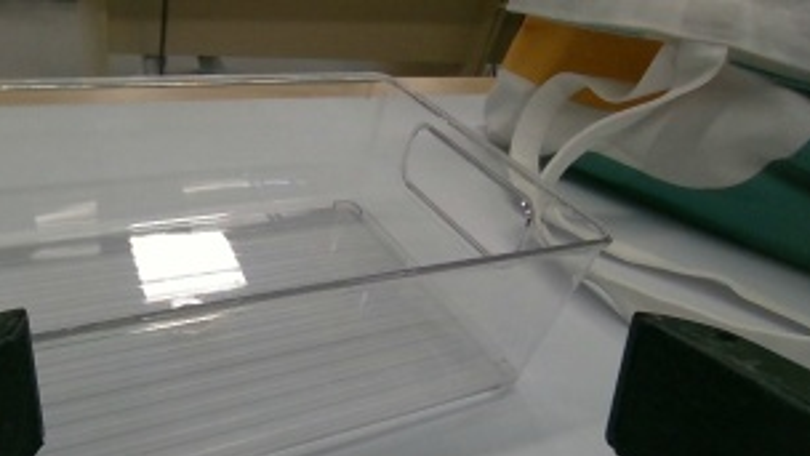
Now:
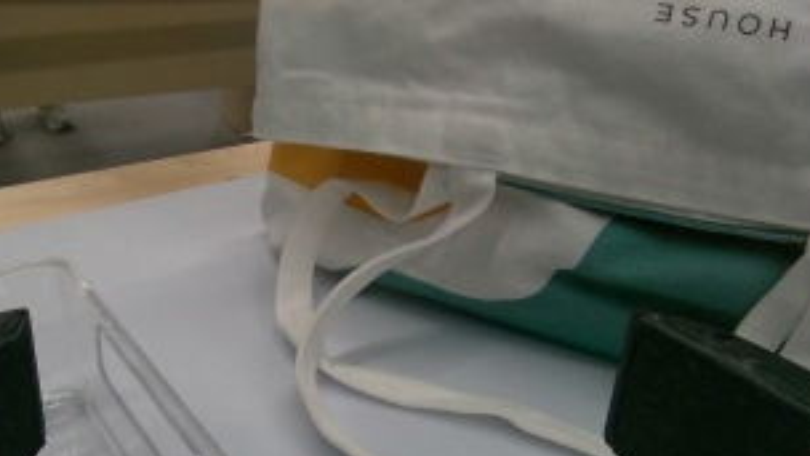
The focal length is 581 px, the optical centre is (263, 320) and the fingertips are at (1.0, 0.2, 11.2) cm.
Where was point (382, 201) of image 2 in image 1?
[605, 90]
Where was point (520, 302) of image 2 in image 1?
[726, 191]
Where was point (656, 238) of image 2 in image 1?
out of view
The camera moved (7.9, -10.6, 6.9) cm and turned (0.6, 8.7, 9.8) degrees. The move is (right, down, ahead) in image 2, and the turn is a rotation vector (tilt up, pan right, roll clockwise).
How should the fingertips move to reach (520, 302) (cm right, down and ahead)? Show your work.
In image 1: (726, 191)
Lens distortion: small
Corrected for the turn = (726, 191) rotated by (-0.6, -8.7, -9.8) degrees = (572, 147)
Parallax in y = 147 − 302 = -155 px
Pixels from centre = 147 − 320 = -173 px
Depth = (focal length × move down − pixels from centre × move ahead) ÷ parallax = (581 × (-10.6) − (-173) × 6.9) ÷ (-155) = (-6158.6 − (-1193.7)) ÷ (-155) = -4964.9 ÷ (-155) = 32.0 cm
Right of the camera = (x − centre x) × depth ÷ focal length = (520 − 263) × 32.0 ÷ 581 = 14.2 cm
Down from the camera = (y − centre y) × depth ÷ focal length = (302 − 320) × 32.0 ÷ 581 = -1.0 cm
From the fingertips = (right, down, depth) − fingertips = (14.2, -1.0, 32.0) − (1.0, 0.2, 11.2) = (13.2, -1.2, 20.8) cm
Between the fingers? no
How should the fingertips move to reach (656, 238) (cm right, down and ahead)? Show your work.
In image 1: out of view, so can't triangulate
Estimated depth ≈ 28.0 cm
Right of the camera ≈ 19.2 cm
Down from the camera ≈ -4.0 cm
From the fingertips = (right, down, depth) − fingertips = (19.2, -4.0, 28.0) − (1.0, 0.2, 11.2) = (18.2, -4.2, 16.8) cm
Between the fingers? no
